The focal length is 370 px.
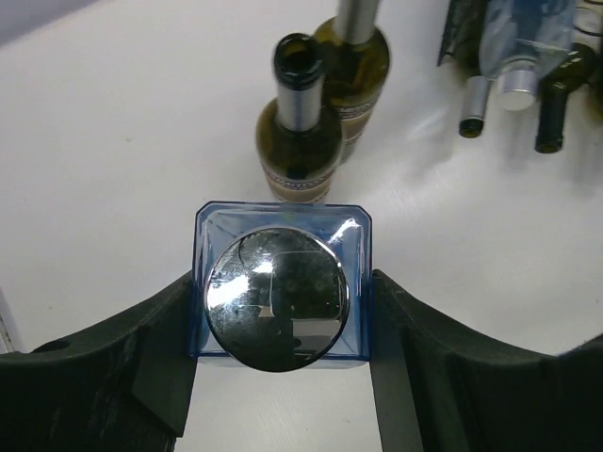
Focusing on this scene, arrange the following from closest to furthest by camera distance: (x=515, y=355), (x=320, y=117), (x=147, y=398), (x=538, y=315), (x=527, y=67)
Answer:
(x=515, y=355) < (x=147, y=398) < (x=320, y=117) < (x=527, y=67) < (x=538, y=315)

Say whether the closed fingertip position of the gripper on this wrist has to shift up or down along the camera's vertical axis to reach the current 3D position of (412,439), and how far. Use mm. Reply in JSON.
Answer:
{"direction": "down", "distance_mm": 31}

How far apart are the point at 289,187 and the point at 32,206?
1.212 feet

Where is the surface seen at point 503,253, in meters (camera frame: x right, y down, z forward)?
(0.256, 0.030, 0.471)

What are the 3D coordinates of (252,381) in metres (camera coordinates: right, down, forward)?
(-0.062, 0.185, 0.448)

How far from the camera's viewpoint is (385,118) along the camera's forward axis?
0.492 meters

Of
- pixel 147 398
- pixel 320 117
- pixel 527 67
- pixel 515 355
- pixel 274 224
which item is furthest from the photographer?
pixel 527 67

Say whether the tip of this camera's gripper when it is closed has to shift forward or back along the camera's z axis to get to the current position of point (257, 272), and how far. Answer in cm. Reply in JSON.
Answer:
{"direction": "back", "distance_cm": 4.6}

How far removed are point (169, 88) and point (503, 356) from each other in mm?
527

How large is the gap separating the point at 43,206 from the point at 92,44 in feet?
0.759

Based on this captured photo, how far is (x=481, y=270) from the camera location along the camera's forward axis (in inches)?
18.41

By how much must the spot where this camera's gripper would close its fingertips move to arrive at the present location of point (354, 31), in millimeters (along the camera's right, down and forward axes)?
(42, -158, 106)

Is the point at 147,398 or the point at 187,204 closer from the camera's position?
the point at 147,398

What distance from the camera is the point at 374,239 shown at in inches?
18.54

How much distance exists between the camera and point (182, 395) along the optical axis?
0.112 meters

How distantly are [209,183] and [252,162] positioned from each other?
0.061m

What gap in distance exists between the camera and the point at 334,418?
1.455 feet

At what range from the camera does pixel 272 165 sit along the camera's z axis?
0.955ft

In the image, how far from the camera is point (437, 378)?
0.234 feet

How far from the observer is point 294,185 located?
1.026ft

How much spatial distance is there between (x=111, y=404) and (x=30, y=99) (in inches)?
22.71

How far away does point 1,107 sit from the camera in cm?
49.0

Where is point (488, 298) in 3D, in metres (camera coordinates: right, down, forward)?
(0.233, 0.087, 0.463)

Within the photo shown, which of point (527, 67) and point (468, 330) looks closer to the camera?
point (468, 330)

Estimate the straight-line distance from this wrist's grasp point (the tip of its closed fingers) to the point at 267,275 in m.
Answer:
0.047

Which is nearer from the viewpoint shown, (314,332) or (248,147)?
(314,332)

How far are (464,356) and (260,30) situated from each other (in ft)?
1.775
